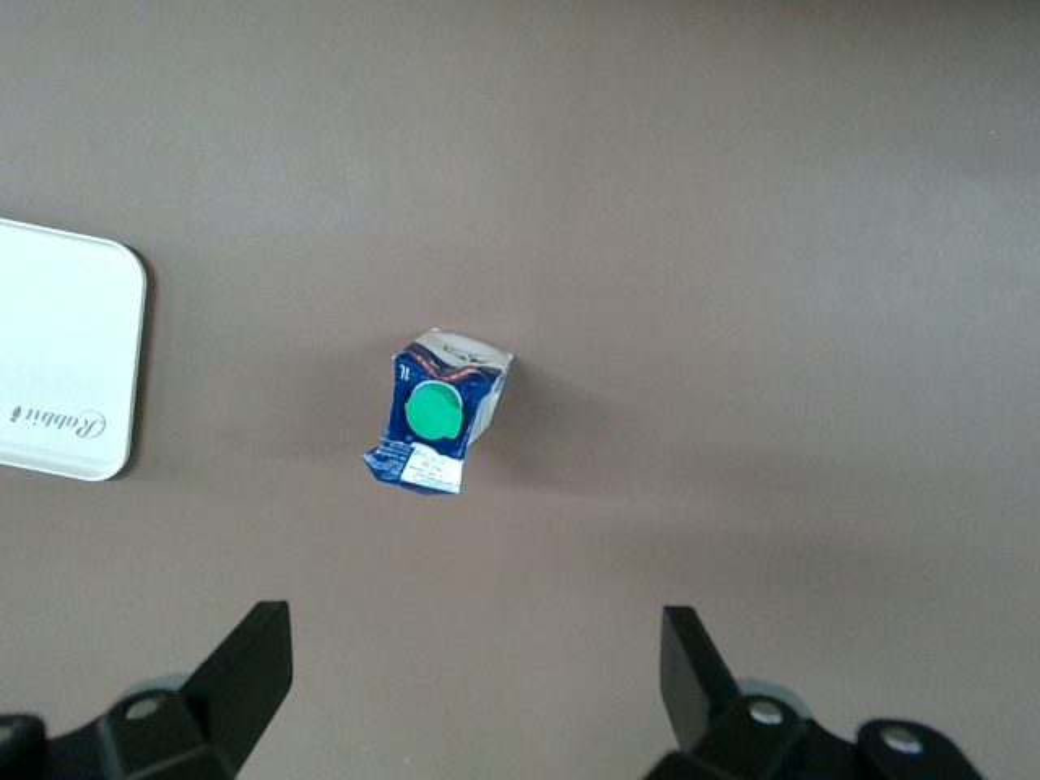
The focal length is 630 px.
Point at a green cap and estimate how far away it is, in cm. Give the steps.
Position in the image: (434, 405)
Endpoints: (433, 381), (433, 439)
Apparent span = 439 - 381 = 58 px
Physical span ≈ 3.4 cm
Depth = focal length · physical span / apparent span = 630 · 3.4 / 58 = 36.9 cm
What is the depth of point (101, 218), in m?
0.547
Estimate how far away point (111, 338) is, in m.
0.558
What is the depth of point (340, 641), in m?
0.606
